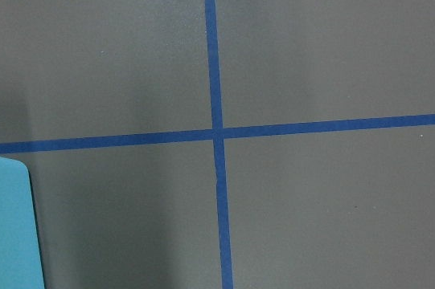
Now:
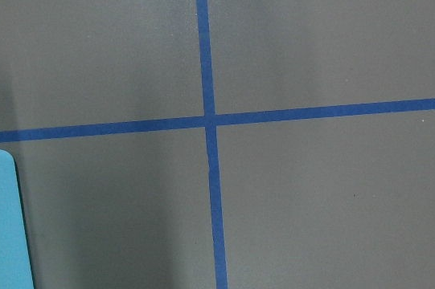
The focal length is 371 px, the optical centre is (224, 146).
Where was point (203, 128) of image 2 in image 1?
[211, 140]
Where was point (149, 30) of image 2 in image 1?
[161, 46]
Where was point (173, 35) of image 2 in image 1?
[183, 52]
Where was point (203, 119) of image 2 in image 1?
[211, 132]
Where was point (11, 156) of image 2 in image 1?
[25, 167]
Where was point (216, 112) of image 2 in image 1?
[224, 126]
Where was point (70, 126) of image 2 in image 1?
[83, 138]
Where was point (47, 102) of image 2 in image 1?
[61, 114]
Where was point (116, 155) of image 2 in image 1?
[127, 166]
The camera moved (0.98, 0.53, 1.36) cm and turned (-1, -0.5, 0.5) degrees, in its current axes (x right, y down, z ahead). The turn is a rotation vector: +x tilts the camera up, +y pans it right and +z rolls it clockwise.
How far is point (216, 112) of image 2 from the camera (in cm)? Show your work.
Match in image 1: (224, 126)
Lens distortion: small
Corrected for the turn = (224, 126) rotated by (1, 0.5, -0.5) degrees = (227, 119)
Disparity in x = 227 − 216 = 11 px
Pixels from centre = 227 − 224 = 3 px
Depth = (focal length × move right − pixels from centre × move ahead) ÷ disparity = (371 × 0.98 − 3 × 1.36) ÷ 11 = (363.58 − 4.08) ÷ 11 = 359.5 ÷ 11 = 32.7 cm
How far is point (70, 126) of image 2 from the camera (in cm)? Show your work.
Match in image 1: (83, 138)
Lens distortion: small
Corrected for the turn = (83, 138) rotated by (1, 0.5, -0.5) degrees = (87, 133)
Disparity in x = 87 − 70 = 17 px
Pixels from centre = 87 − 224 = -137 px
Depth = (focal length × move right − pixels from centre × move ahead) ÷ disparity = (371 × 0.98 − (-137) × 1.36) ÷ 17 = (363.58 − (-186.32)) ÷ 17 = 549.9 ÷ 17 = 32.3 cm
